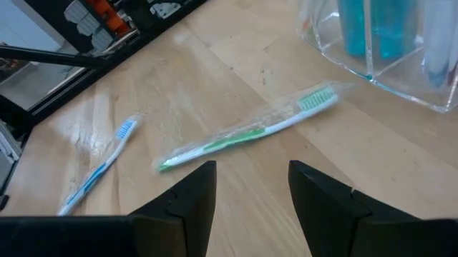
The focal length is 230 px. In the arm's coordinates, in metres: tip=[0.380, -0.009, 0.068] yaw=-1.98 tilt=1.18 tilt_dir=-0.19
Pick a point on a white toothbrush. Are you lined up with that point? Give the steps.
White toothbrush: at (126, 129)
Where the gripper would land if lowered vertically: (295, 222)
Error right in the picture ≈ -0.198 m
Error up in the picture ≈ 0.155 m
Picture right, in the arm's axes = (cos(yaw), sin(yaw)) = (cos(-1.98), sin(-1.98)) = (-0.398, -0.917)
Picture up, in the arm's axes = (-sin(yaw), cos(yaw)) = (0.917, -0.398)
Move = error right · picture right + error up · picture up = -0.198 · (-0.398, -0.917) + 0.155 · (0.917, -0.398) = (0.221, 0.120) m
New position = tip + move = (0.380, -0.009) + (0.221, 0.120) = (0.601, 0.111) m
Distance to move = √(0.221² + 0.120²) = 0.251 m
Lined up (within 0.02 m)? 0.251 ≥ 0.02, so no
